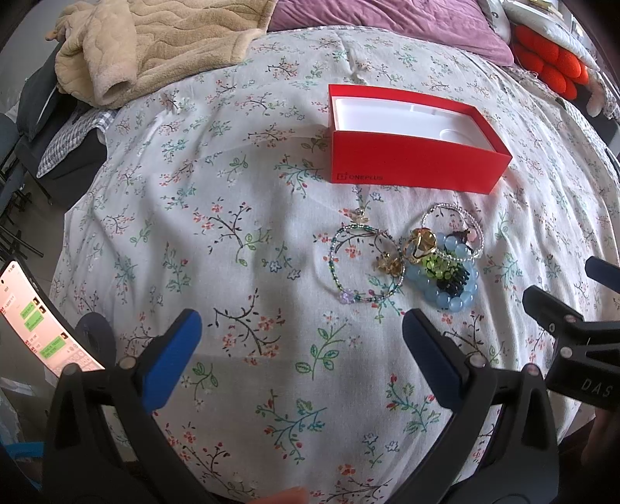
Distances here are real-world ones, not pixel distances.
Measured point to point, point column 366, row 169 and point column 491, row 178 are 0.137 metres apart.
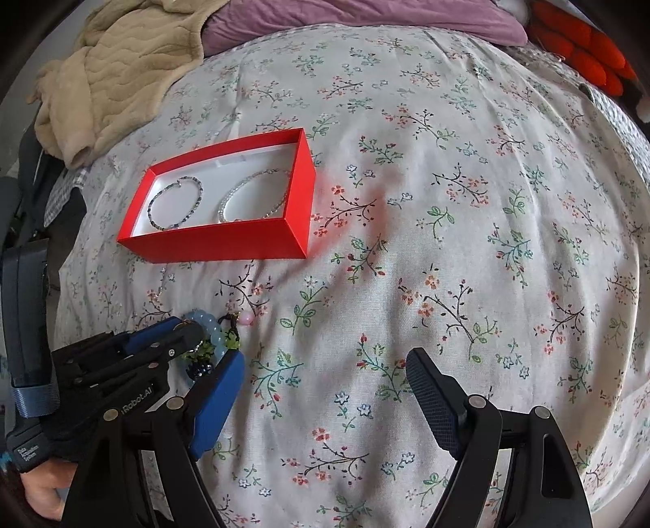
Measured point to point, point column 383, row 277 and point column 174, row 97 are 0.498 metres apart.
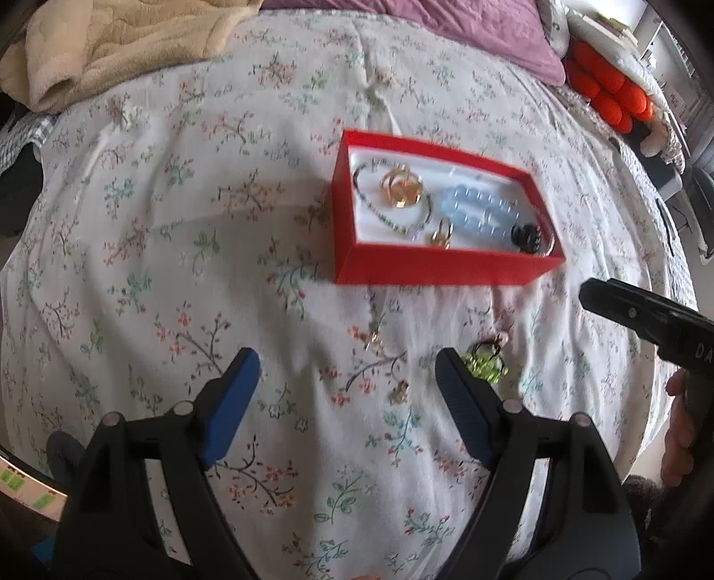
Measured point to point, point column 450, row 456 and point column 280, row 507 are 0.120 metres apart.
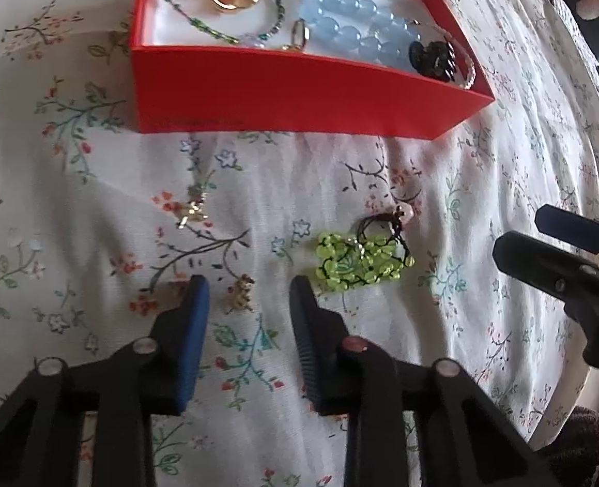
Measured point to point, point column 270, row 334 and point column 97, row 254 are 0.081 metres apart.
